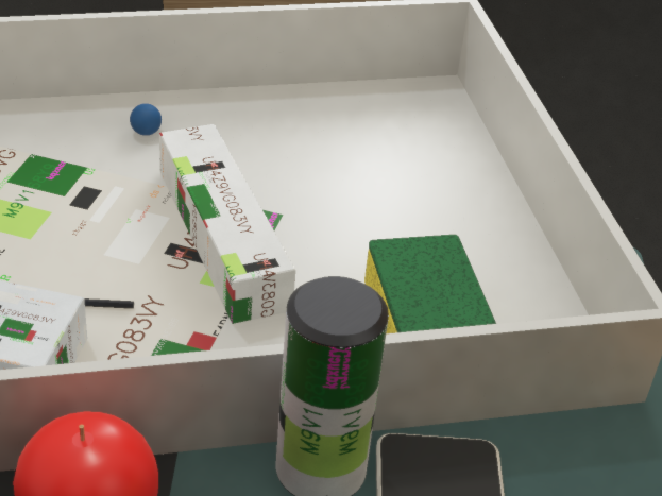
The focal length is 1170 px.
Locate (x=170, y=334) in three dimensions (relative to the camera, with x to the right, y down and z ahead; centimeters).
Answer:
(-10.5, 5.6, 76.1)

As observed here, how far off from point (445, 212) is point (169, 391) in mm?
309

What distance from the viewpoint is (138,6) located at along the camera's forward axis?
2.637 m

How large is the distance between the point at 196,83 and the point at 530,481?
0.467 metres

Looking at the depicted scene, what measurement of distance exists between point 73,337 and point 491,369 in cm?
25.8

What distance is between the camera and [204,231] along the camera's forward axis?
0.795 metres

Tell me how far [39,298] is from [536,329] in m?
0.304

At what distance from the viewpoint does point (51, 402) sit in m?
0.641

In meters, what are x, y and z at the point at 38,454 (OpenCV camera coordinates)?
(-0.151, 0.107, 0.599)

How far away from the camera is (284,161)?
3.014 ft

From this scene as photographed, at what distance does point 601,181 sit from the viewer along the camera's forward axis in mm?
2242

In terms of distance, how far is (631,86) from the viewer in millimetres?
2519

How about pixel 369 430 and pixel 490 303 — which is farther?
pixel 490 303

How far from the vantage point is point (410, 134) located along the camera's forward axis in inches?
37.84

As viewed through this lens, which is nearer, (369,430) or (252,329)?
(369,430)

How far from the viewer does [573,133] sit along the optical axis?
7.750 feet
